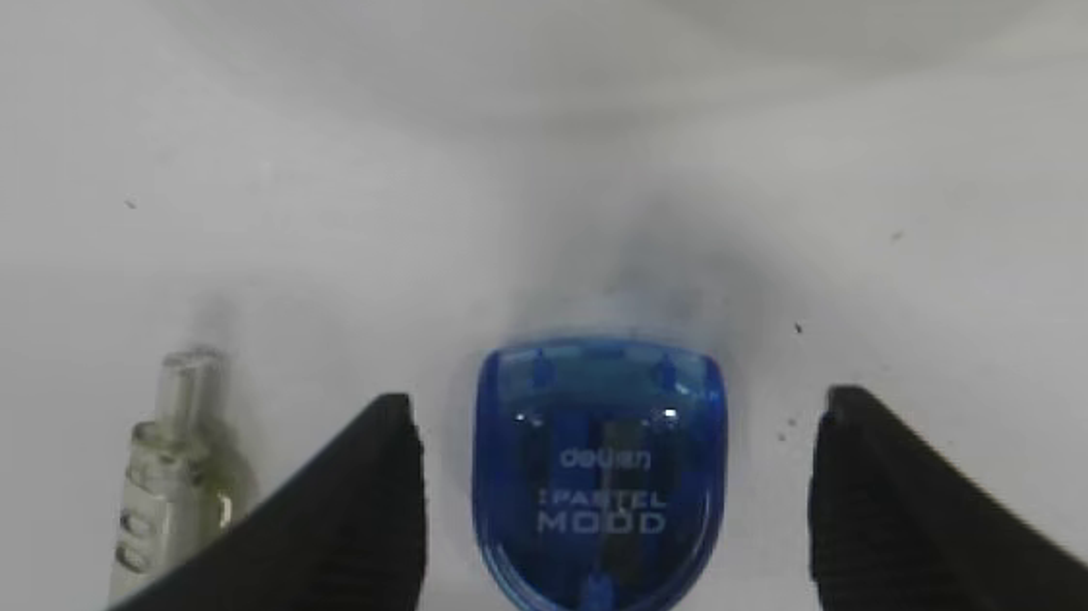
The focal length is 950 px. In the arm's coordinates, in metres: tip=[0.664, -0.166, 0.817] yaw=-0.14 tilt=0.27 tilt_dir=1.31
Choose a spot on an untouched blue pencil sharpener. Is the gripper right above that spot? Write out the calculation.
Untouched blue pencil sharpener: pixel (599, 484)
Where the gripper would land: (607, 378)
Offset right in the picture ≈ -0.001 m
Offset up in the picture ≈ -0.014 m
Picture right, in the arm's axes = (cos(yaw), sin(yaw)) = (cos(-0.14), sin(-0.14)) = (0.990, -0.140)
Picture up, in the arm's axes = (-sin(yaw), cos(yaw)) = (0.140, 0.990)
Move = offset right × picture right + offset up × picture up = -0.001 × (0.990, -0.140) + (-0.014) × (0.140, 0.990) = (-0.003, -0.014) m
Target = tip + move = (0.664, -0.166) + (-0.003, -0.014) = (0.661, -0.180) m
Distance to move = √((-0.003)² + (-0.014)²) = 0.014 m
Lined up (within 0.02 m)? 0.014 < 0.02, so yes
